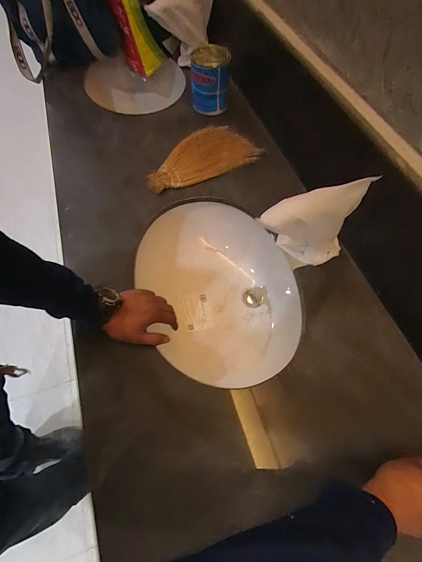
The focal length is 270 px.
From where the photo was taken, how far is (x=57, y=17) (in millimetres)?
815

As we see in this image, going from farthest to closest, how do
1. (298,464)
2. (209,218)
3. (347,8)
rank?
1. (209,218)
2. (347,8)
3. (298,464)

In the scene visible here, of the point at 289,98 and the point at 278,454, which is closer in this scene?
the point at 278,454

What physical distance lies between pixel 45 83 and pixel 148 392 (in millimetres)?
983

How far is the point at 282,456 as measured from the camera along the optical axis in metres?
0.411

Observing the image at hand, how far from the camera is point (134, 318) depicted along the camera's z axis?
0.476 m

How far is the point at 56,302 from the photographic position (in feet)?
1.351

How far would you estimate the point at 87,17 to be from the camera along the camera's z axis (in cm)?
85.8

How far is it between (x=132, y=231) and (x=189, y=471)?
1.570ft

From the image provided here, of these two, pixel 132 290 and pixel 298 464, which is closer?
pixel 298 464

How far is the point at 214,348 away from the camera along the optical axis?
65.3 cm

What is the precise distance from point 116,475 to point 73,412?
0.900 m

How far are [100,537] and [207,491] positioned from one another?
0.155 m

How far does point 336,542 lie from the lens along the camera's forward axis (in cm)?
25.2

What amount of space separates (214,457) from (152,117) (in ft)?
2.826

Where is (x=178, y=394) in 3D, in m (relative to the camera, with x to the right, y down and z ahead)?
(-0.056, 0.196, 0.461)

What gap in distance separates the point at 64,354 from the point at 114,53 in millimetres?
1229

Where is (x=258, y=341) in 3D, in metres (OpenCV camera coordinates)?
(0.118, 0.151, 0.663)

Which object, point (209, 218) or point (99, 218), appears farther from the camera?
point (209, 218)

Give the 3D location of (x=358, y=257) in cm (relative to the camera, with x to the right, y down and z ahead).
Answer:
(31.3, -5.1, 56.6)

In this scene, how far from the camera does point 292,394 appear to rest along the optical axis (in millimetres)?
453

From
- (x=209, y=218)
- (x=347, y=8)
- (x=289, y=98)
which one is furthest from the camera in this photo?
(x=289, y=98)

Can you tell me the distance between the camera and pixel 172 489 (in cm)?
40.1
